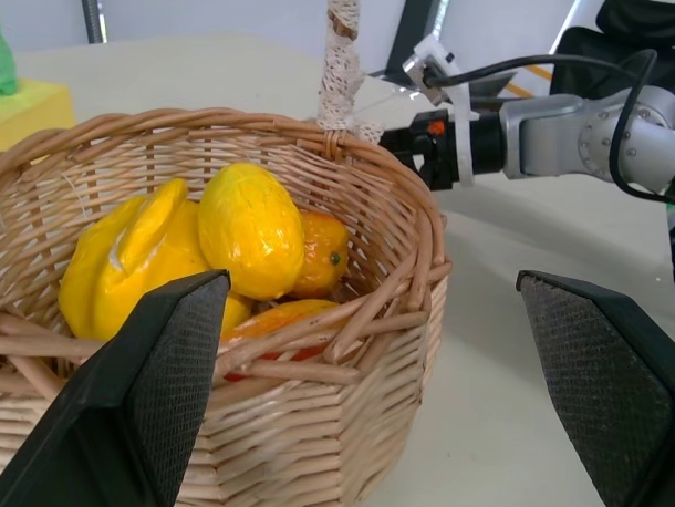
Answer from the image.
Prompt: How far is the surface at (574, 235) from where the picture was taken? Use cm.
Response: Around 40.5 centimetres.

Prompt: Which sits closer to the camera, the surface at (585, 420) or the surface at (148, 142), in this frame?
Response: The surface at (585, 420).

Prompt: Let me know the depth of the surface at (59, 111). Use cm.
Response: Around 39.3 centimetres.

Prompt: Which is closer: the surface at (213, 137), the surface at (655, 331)?
Response: The surface at (655, 331).

Prompt: The surface at (148, 142) from the surface at (585, 420), distance? Use cm.
Response: Around 25.4 centimetres.

Prompt: distance from camera to the surface at (263, 344)? Use cm.
Response: Around 11.3 centimetres.

Prompt: how far apart the surface at (263, 344) and the surface at (574, 235)
Use cm.
Response: Around 38.0 centimetres.

